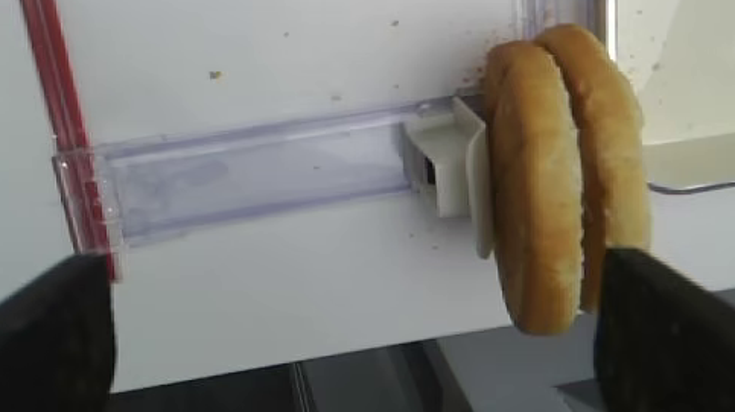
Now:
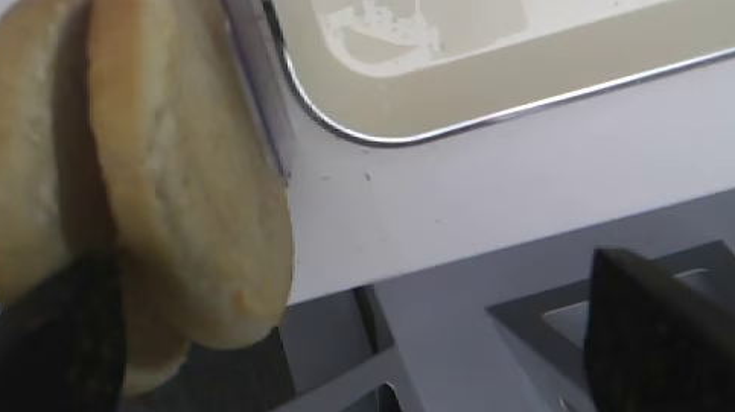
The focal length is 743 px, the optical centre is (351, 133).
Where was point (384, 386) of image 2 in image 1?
out of view
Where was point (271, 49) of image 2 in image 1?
hidden
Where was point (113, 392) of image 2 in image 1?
on the gripper
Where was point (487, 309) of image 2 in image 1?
[556, 387]
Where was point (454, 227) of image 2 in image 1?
hidden
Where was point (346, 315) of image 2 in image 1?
[394, 392]
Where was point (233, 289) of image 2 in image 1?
hidden
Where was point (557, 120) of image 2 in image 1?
out of view
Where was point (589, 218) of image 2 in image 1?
out of view
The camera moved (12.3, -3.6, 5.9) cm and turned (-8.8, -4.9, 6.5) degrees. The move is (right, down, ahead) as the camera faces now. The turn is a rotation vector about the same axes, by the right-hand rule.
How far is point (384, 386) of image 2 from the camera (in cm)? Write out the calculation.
Match in image 1: out of view, so can't triangulate
Depth by eye ≈ 44.9 cm
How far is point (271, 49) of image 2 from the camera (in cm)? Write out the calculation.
Match in image 1: hidden, so can't triangulate
Depth by eye ≈ 19.5 cm
